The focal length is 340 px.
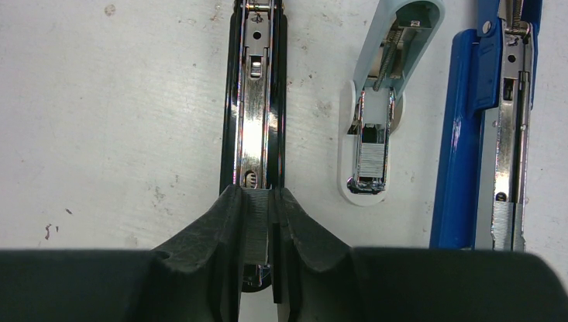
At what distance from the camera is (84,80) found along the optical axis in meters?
0.18

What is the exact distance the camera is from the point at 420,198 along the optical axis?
19.4 cm

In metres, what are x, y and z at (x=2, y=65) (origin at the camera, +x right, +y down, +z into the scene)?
(-0.162, -0.055, 0.181)

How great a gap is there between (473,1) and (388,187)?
4.68 inches

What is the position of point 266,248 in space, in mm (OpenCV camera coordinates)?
(-8, 40, 155)

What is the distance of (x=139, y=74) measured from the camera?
0.18 meters

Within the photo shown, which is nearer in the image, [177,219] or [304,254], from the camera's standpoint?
[304,254]

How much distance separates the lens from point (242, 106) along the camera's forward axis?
0.16m

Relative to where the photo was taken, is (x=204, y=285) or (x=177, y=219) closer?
(x=204, y=285)

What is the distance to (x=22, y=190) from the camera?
0.18 m

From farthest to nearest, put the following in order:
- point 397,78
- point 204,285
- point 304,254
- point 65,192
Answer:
point 65,192
point 397,78
point 304,254
point 204,285

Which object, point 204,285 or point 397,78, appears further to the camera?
point 397,78

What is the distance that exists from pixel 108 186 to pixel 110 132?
3.1cm

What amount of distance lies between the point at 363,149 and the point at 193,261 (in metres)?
0.12

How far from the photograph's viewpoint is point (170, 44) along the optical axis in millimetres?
186

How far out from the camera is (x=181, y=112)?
0.612 feet

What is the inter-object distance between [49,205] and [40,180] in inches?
0.59

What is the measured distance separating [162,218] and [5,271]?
0.531 feet

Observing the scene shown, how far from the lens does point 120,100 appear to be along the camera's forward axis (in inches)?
7.27

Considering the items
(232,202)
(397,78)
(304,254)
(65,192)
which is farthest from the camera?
(65,192)

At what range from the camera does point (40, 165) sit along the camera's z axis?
182mm

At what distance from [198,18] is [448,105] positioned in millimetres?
150

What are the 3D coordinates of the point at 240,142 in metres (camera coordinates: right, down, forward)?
(-0.021, -0.009, 0.159)
